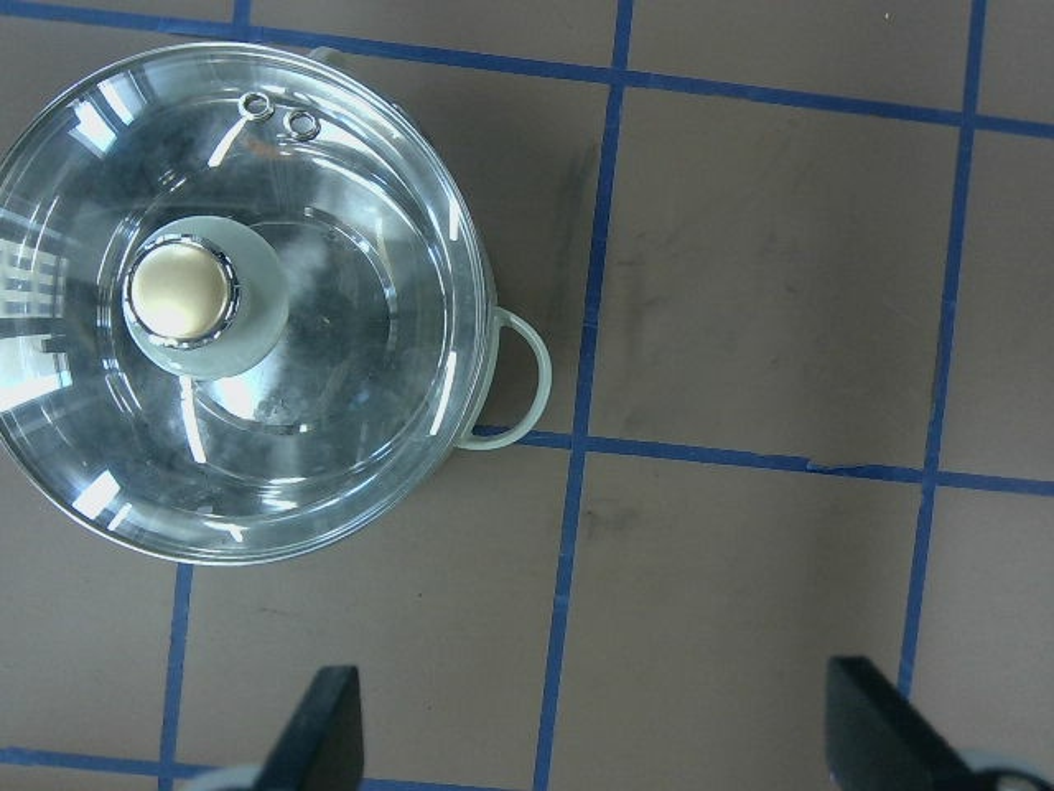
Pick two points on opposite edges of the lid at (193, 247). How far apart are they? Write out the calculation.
True span: about 24.0 cm
Edge pixels: (97, 70), (350, 535)
Apparent span = sqrt((350 - 97)^2 + (535 - 70)^2) = 529 px
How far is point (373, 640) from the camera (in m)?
0.497
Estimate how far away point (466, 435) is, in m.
0.382
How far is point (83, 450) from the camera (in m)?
0.374
